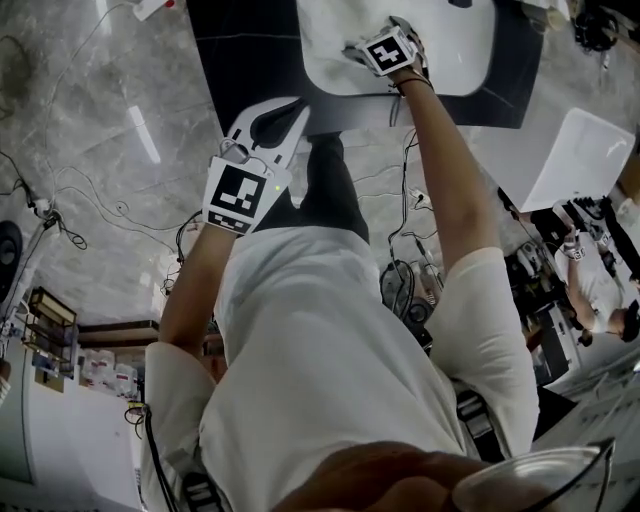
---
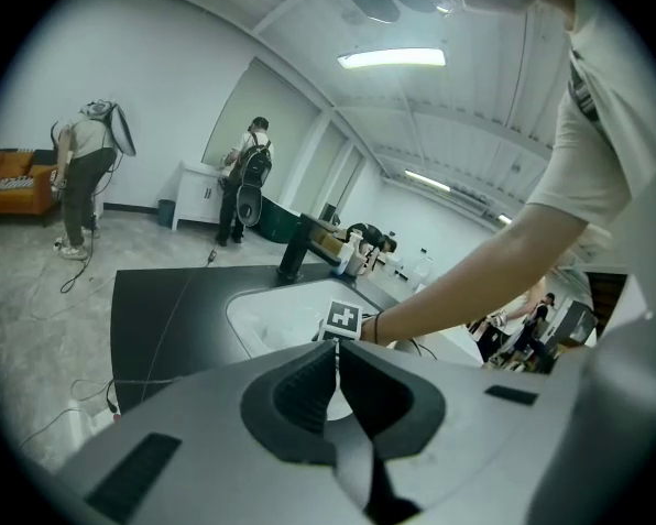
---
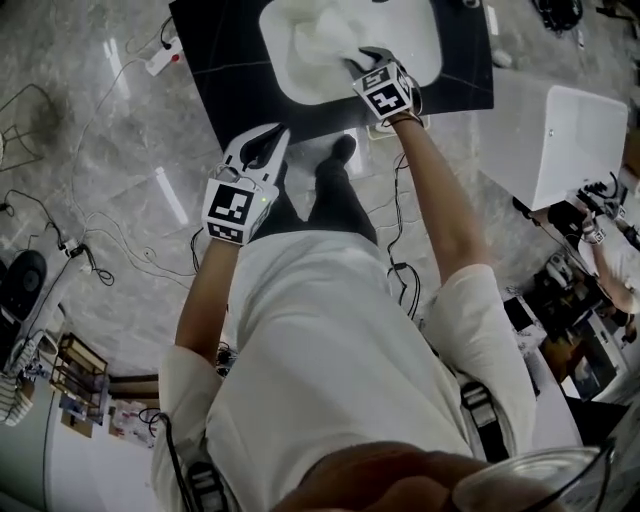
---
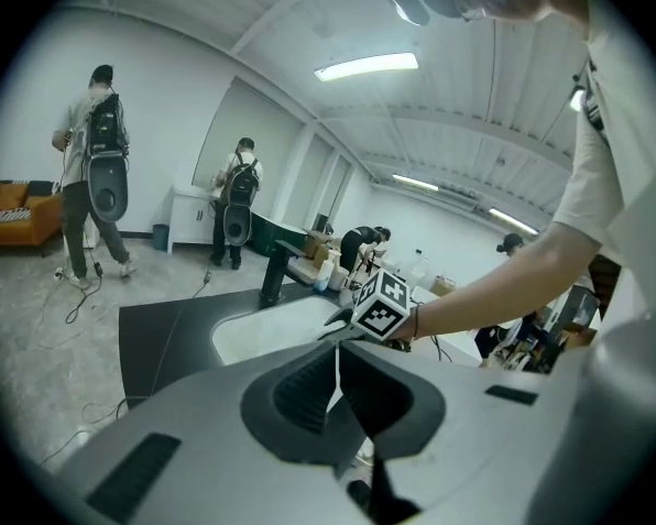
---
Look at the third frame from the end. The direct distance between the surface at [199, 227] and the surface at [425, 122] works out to 388 centimeters.
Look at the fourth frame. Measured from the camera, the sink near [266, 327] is 41 centimeters away.
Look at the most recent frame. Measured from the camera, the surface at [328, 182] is 389 centimeters away.
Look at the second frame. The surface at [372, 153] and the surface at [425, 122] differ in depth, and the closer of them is the surface at [425, 122].
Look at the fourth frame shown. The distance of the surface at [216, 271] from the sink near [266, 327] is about 192 centimeters.
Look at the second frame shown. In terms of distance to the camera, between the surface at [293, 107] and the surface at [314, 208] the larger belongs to the surface at [314, 208].
